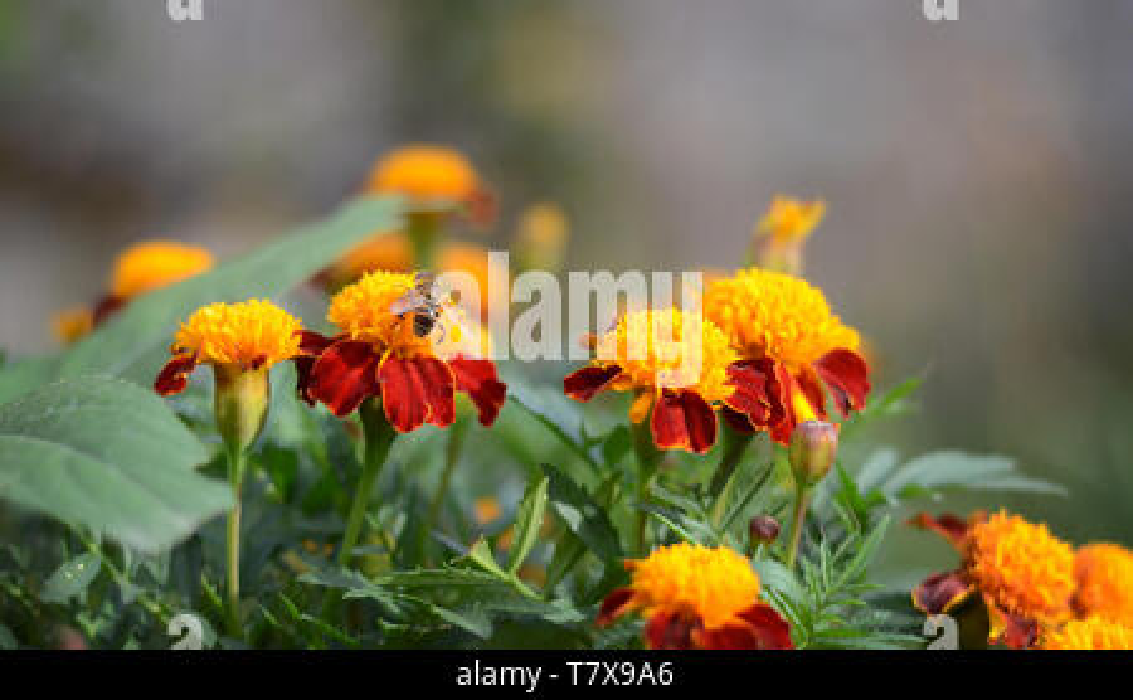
Q: What distance separates the yellow marigold flower at pixel <698, 600> from the spot at <507, 600>?
A. 3 centimetres
B. 11 centimetres
C. 8 centimetres
D. 5 centimetres
A: D
Q: For this image, determine the depth of the green stem at pixel <235, 542>.
A. 42 centimetres
B. 29 centimetres
C. 91 centimetres
D. 62 centimetres
A: A
Q: Estimate the real-world distance between the spot at <134, 439> and the green stem at pixel <235, 542>. [cm] No need to be exact.
A: 5 centimetres.
Q: the yellow marigold flower at pixel <698, 600> further than 20 centimetres from cam
A. No
B. Yes
A: B
Q: Please tell me the depth of the spot at <134, 439> as seen from the camera.
A. 38 centimetres
B. 71 centimetres
A: A
Q: If I'm looking through this camera, how far away is the spot at <127, 441>?
A. 83 centimetres
B. 38 centimetres
A: B
Q: depth from camera for the spot at <731, 308>
A. 62 centimetres
B. 43 centimetres
A: B
